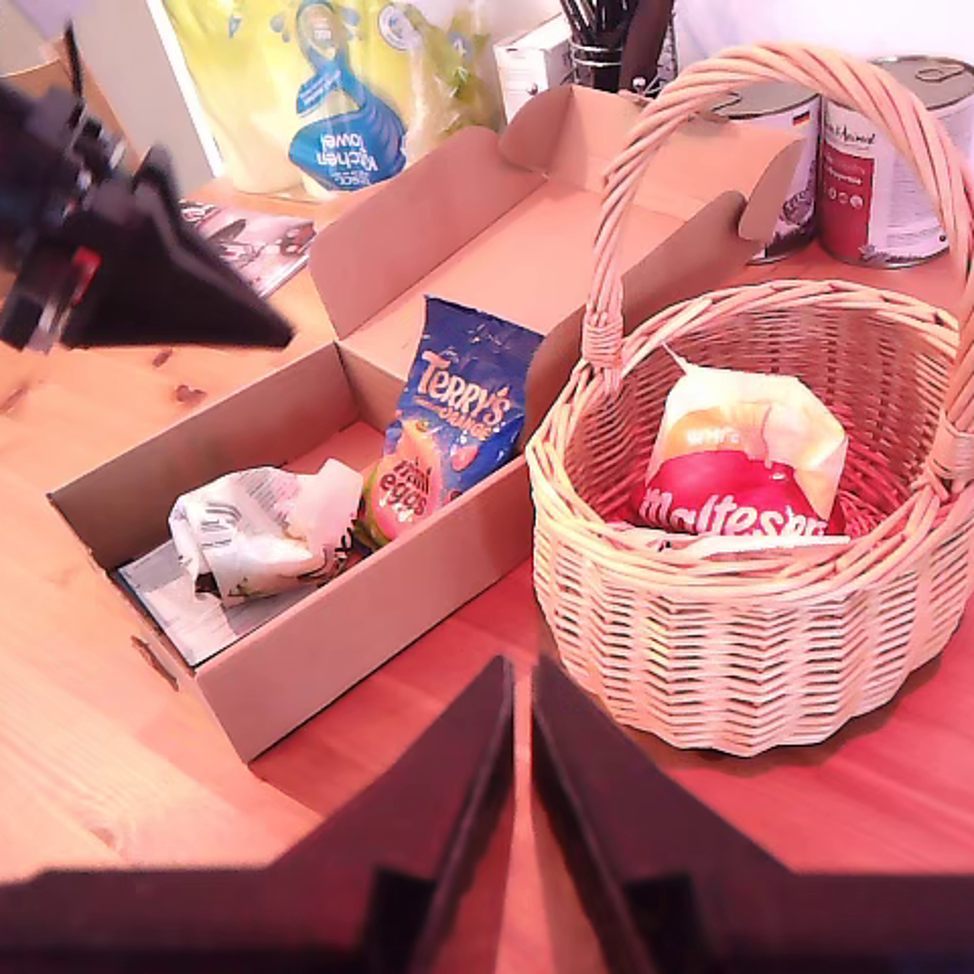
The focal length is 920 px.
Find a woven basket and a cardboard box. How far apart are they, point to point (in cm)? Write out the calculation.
Woven basket: pixel (739, 654), depth ≈ 33.7 cm
Cardboard box: pixel (485, 228), depth ≈ 64.2 cm
Difference in the image plane ≈ 26.4 cm
Depth difference = 64.2 - 33.7 = 30.5 cm
Total distance = sqrt(difference in the image plane^2 + depth difference^2) = sqrt(26.4^2 + 30.5^2) = 40.3 cm
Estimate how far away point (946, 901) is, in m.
0.055
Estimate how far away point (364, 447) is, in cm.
61.9
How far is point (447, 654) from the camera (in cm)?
47.6
